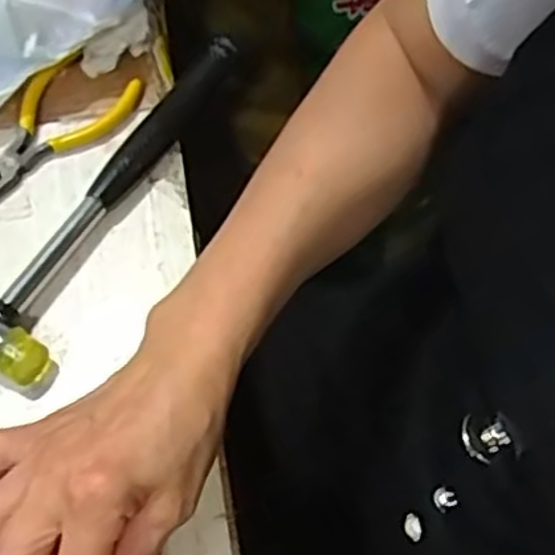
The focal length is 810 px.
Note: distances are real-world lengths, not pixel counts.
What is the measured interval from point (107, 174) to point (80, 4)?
0.088m

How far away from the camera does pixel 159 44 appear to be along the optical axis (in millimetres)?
476

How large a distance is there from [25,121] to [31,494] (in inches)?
9.32

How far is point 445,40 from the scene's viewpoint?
35.2 cm

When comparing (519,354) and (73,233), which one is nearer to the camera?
(519,354)

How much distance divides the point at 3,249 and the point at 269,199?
162 mm

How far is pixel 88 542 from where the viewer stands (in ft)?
0.964

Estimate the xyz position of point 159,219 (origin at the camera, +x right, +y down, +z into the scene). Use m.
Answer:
(-0.064, -0.031, 0.448)

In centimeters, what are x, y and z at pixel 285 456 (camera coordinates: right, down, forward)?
(0.5, 10.8, 48.7)

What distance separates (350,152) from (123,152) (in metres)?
0.142

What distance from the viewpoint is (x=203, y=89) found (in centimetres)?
48.4

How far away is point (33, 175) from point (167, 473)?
21.9cm

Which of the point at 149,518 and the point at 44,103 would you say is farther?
the point at 44,103

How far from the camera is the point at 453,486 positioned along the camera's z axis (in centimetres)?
36.6

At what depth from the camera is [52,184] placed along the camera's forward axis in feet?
1.494

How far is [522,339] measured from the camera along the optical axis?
0.887 feet

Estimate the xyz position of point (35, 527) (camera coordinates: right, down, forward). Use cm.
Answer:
(-9.2, 9.5, 30.4)

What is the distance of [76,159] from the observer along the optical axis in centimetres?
46.2

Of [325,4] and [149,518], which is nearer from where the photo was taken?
[149,518]

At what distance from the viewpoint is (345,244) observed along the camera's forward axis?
392mm

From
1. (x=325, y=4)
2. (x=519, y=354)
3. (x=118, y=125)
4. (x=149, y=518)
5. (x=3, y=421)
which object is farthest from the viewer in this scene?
(x=325, y=4)

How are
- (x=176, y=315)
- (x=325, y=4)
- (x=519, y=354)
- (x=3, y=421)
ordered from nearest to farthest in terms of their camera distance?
(x=519, y=354)
(x=176, y=315)
(x=3, y=421)
(x=325, y=4)

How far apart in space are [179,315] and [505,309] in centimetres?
13.7
